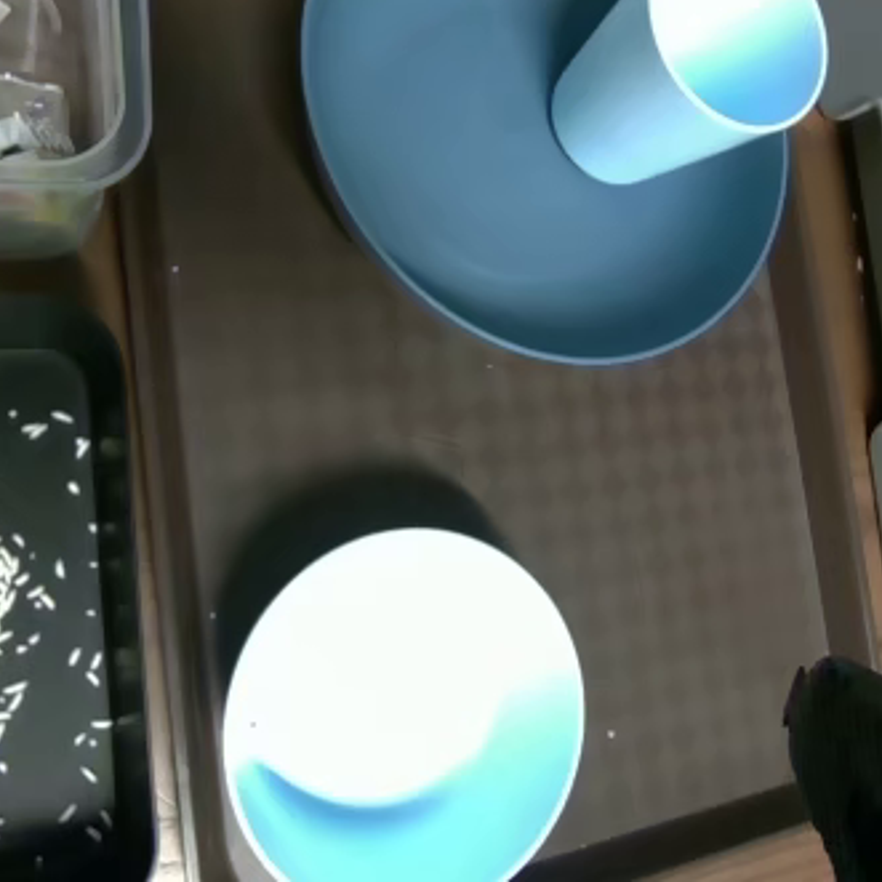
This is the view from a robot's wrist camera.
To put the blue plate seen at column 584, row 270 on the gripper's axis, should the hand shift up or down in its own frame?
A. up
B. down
B. down
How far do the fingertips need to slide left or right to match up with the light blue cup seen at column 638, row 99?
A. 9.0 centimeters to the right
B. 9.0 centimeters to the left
A. 9.0 centimeters to the right
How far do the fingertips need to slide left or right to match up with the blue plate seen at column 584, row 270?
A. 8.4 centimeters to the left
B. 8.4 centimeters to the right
B. 8.4 centimeters to the right
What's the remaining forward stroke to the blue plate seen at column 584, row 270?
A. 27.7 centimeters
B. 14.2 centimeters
A. 27.7 centimeters
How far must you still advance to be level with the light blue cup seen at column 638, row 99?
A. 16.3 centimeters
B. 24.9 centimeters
B. 24.9 centimeters
